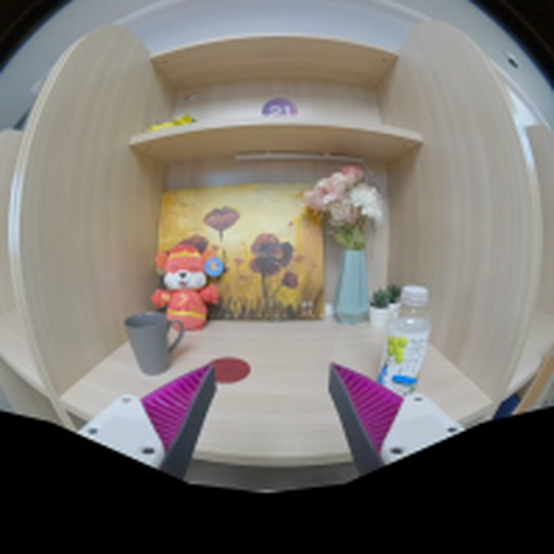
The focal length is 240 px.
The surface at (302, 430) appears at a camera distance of 28 centimetres.
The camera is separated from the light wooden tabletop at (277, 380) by 41 centimetres.
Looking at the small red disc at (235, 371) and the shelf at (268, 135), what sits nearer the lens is the small red disc.
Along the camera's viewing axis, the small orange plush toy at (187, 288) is 60 centimetres out.
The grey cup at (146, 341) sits 36 centimetres from the camera.
